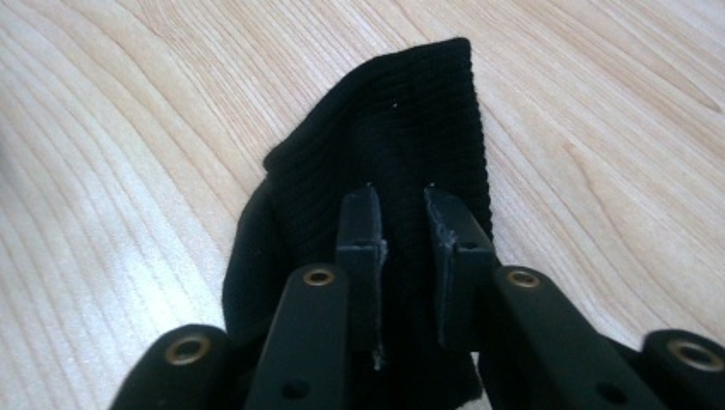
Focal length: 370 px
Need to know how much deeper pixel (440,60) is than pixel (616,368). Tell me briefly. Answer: 55 mm farther.
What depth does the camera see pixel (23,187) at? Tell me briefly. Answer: Roughly 123 mm.
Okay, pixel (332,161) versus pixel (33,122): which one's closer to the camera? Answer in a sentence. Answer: Pixel (332,161) is the nearer one.
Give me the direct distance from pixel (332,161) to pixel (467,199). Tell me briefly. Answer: roughly 37 mm
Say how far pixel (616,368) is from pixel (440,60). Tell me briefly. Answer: 84 mm or so.
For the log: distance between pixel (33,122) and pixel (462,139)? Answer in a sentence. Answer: I get 149 mm.
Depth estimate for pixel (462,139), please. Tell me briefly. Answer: Depth: 103 mm.
